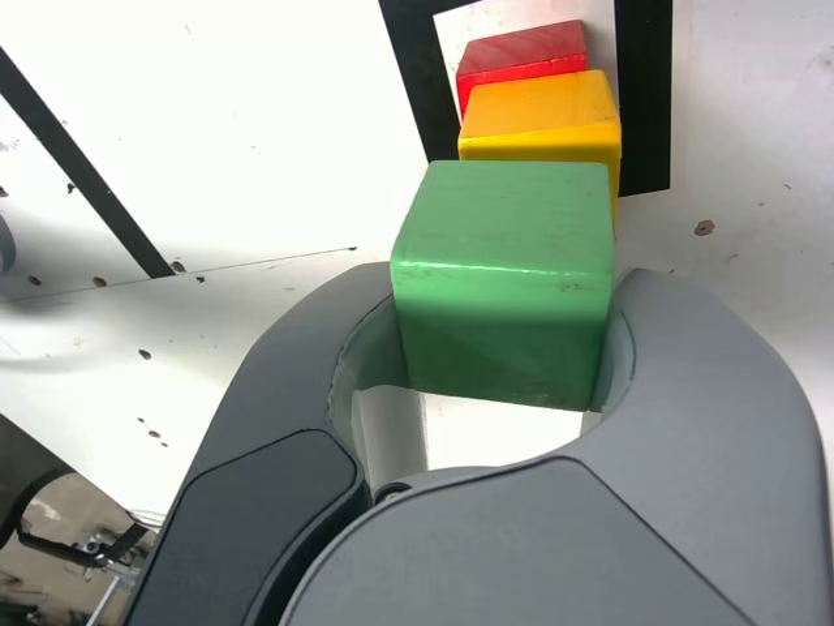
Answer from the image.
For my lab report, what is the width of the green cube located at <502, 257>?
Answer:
4.0 cm
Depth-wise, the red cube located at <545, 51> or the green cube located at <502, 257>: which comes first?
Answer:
the green cube
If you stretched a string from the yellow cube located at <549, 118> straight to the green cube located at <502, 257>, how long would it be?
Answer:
6.0 cm
